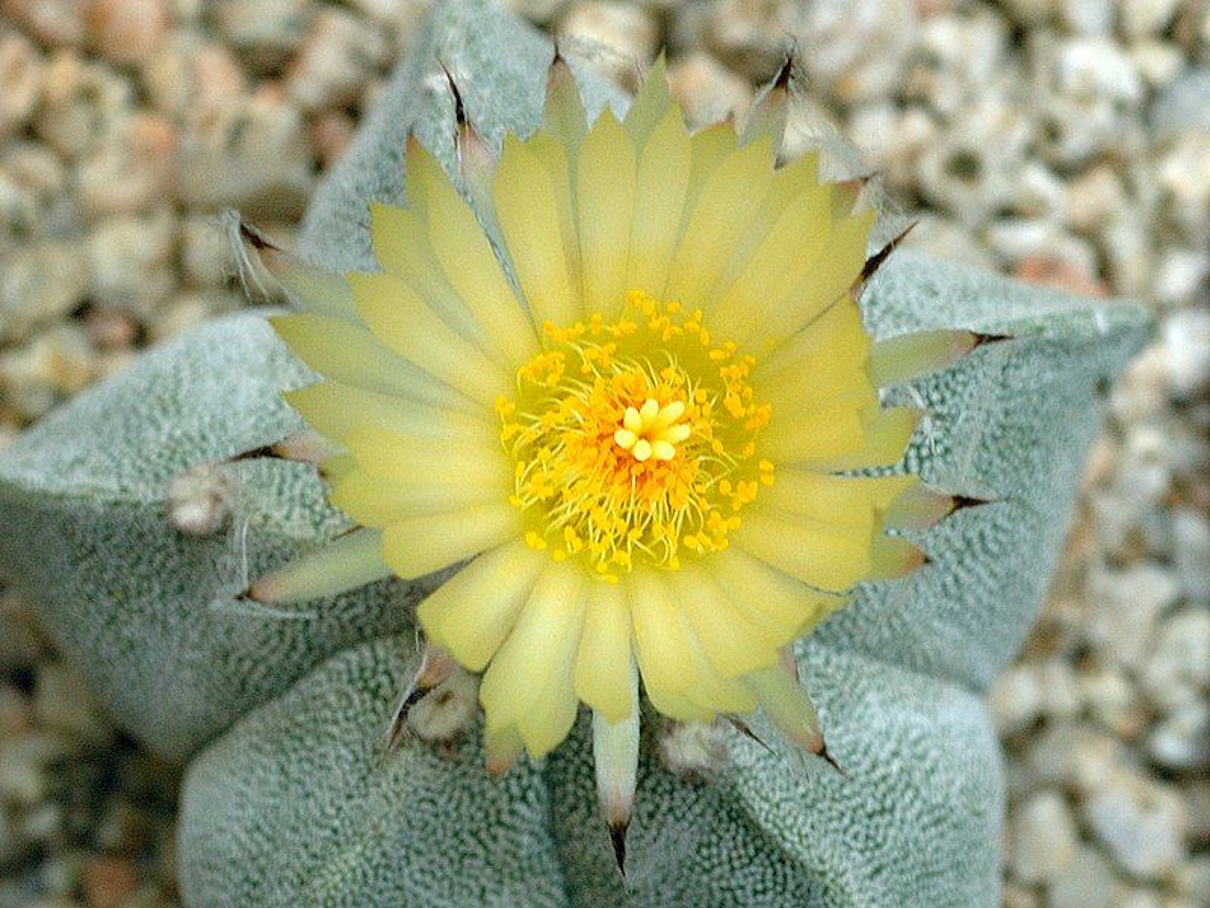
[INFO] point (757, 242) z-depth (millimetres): 140
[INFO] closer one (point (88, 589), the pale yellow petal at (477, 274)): pale yellow petal at (477, 274)
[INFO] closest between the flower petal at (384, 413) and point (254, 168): flower petal at (384, 413)
